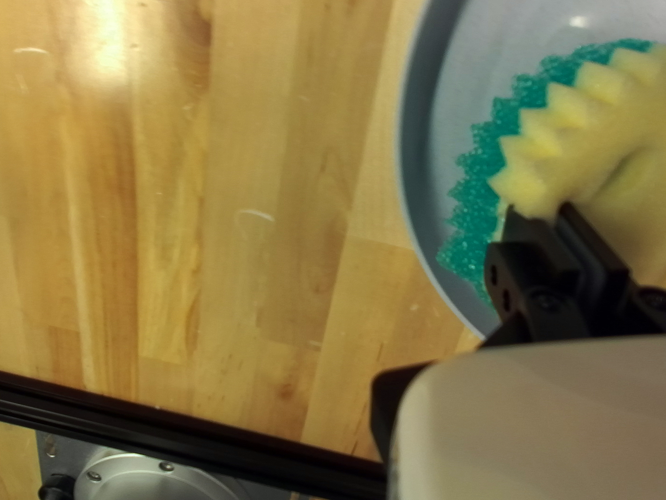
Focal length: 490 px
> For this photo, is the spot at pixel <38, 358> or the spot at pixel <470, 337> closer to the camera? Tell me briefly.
The spot at pixel <470, 337> is nearer the lens.
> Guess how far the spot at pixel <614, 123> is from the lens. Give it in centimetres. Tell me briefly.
I'd estimate 13.7 cm.
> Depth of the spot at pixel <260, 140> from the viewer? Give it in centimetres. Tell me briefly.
Estimated at 22.2 cm.
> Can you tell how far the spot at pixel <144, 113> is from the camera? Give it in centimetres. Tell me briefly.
Around 22.3 cm.
